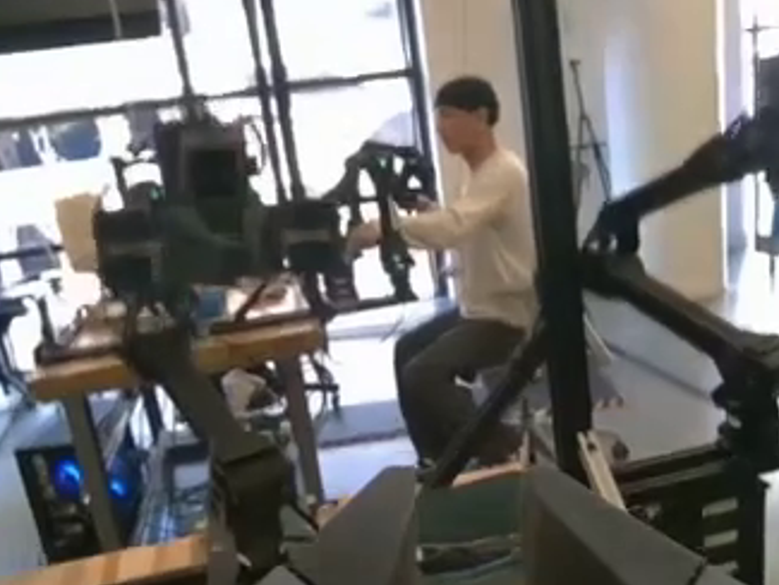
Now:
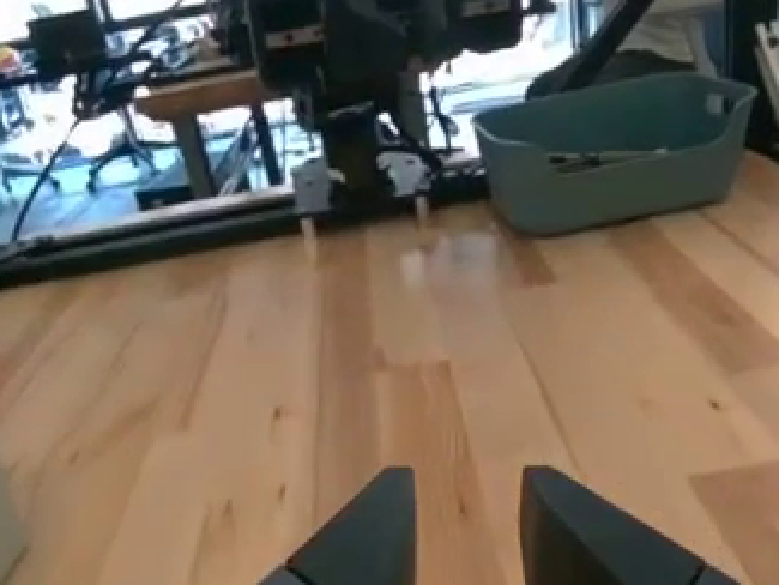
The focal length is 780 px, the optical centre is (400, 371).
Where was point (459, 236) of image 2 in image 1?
out of view
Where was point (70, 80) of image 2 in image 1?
out of view
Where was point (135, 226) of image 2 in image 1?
out of view
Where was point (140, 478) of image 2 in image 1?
out of view
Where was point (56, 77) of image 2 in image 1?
out of view
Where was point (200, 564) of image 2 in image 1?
out of view
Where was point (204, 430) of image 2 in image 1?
out of view
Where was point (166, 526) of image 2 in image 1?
out of view
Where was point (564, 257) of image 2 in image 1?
out of view
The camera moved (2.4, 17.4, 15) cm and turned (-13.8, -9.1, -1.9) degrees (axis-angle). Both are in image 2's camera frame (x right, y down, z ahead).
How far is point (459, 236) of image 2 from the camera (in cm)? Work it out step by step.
In image 1: out of view, so can't triangulate
Depth ~ 65.3 cm
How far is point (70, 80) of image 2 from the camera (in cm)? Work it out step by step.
In image 1: out of view, so can't triangulate
Depth ~ 450.1 cm
